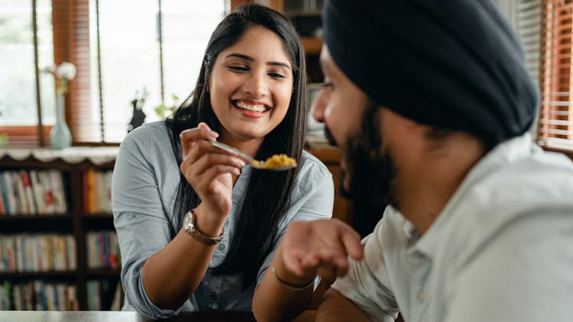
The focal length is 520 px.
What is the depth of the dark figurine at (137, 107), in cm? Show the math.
Edge pixels: (144, 87), (128, 133)
Real size ≈ 31.6 cm
Apparent size = √((144 − 128)² + (133 − 87)²) = 49 px
Distance from the camera = focal length × real size / apparent size = 520 × 31.6 / 49 = 335.3 cm
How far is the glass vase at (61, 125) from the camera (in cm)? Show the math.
Edge pixels: (61, 94), (60, 149)
Real size ≈ 36.0 cm
Apparent size = √((61 − 60)² + (149 − 94)²) = 55 px
Distance from the camera = focal length × real size / apparent size = 520 × 36.0 / 55 = 340.4 cm
